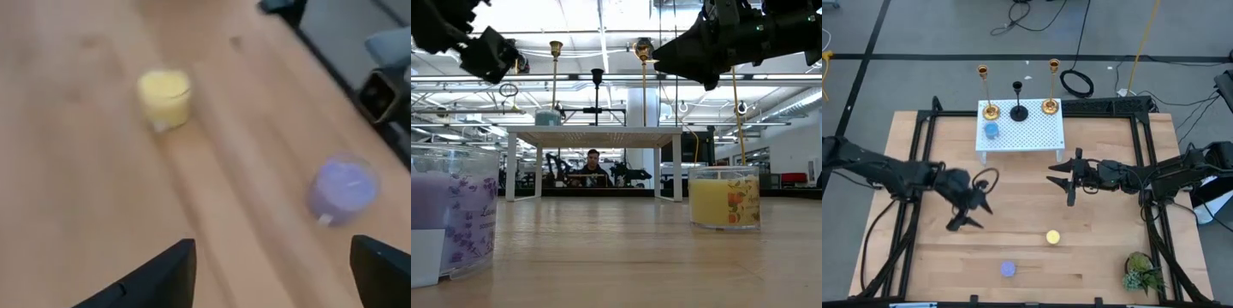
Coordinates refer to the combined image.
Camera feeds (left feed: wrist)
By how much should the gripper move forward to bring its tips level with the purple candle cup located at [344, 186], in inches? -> It's 6.6 inches.
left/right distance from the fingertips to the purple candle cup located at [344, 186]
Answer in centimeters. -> From here, 7.6 centimeters right.
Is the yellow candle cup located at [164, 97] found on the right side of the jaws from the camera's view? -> No
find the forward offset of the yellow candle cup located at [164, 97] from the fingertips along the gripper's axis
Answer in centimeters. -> About 21.3 centimeters.
